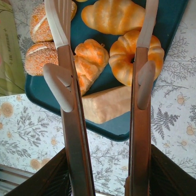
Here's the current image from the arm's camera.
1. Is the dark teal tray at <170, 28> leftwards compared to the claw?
no
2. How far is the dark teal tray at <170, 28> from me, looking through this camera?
approximately 27.2 cm
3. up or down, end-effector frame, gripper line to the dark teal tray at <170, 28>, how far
5.8 cm up
